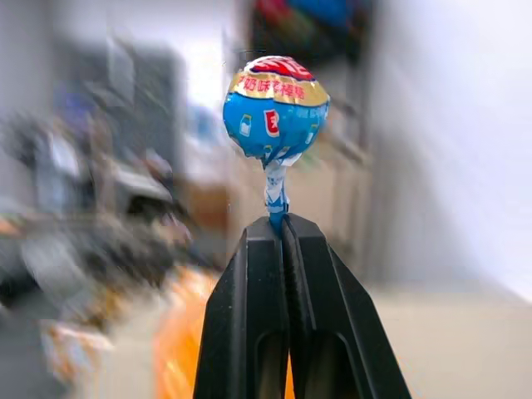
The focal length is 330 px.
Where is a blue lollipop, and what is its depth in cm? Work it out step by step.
Position in the image: (276, 105)
Edges: (223, 120), (303, 153)
Apparent span = √((303 - 223)² + (153 - 120)²) = 87 px
Real span ≈ 2.7 cm
Depth = focal length · real span / apparent span = 330 · 2.7 / 87 = 10.2 cm
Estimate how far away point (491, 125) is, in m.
0.797
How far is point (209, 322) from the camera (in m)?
0.062
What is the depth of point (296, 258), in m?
0.074
